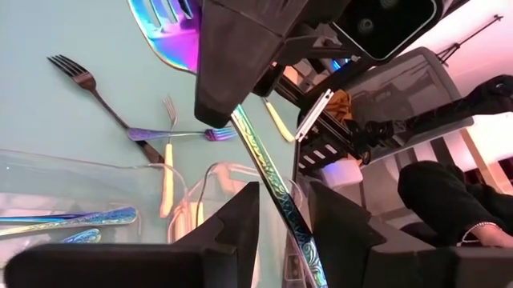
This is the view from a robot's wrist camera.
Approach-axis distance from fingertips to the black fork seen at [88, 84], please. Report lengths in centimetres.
27.0cm
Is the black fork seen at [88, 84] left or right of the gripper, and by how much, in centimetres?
left by 24.9cm
